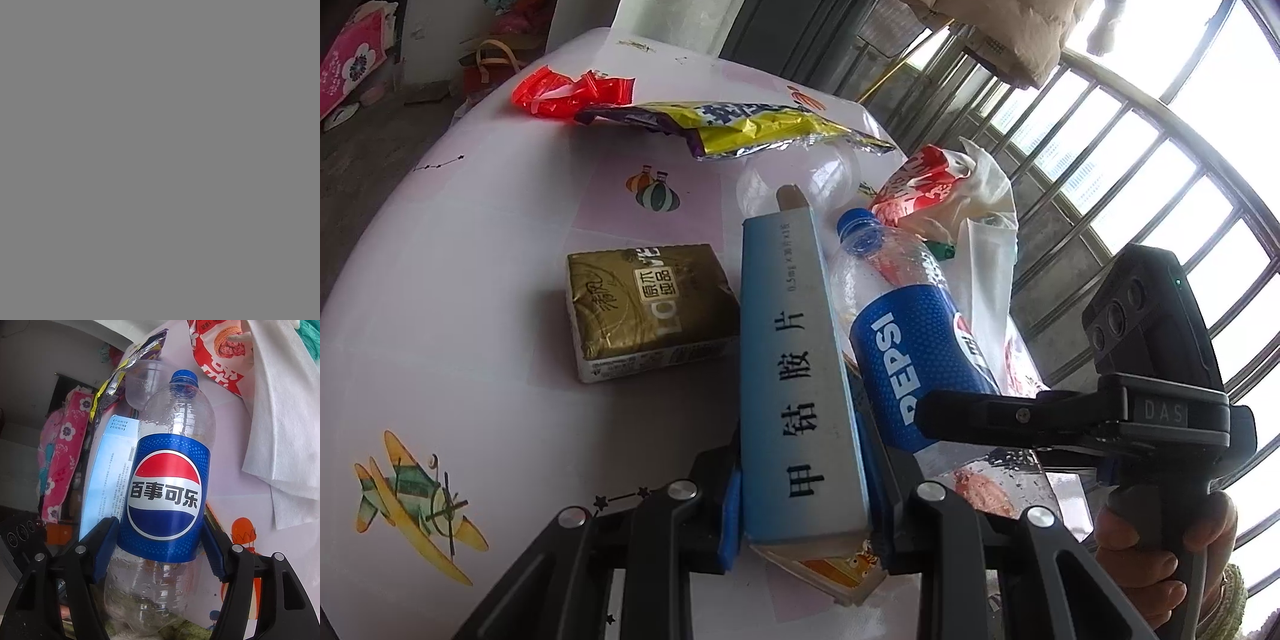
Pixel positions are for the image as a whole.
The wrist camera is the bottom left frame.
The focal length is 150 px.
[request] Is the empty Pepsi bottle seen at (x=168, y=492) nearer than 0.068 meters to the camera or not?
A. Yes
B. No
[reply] B.
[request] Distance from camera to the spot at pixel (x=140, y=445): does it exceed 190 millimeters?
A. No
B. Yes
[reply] A.
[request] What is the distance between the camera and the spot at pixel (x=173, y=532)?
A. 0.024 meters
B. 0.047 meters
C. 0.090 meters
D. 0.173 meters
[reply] C.
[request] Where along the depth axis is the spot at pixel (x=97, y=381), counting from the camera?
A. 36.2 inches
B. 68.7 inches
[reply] B.
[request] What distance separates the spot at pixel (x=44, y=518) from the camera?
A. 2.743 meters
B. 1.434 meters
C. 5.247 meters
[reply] B.
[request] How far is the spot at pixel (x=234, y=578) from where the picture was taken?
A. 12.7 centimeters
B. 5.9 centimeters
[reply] B.
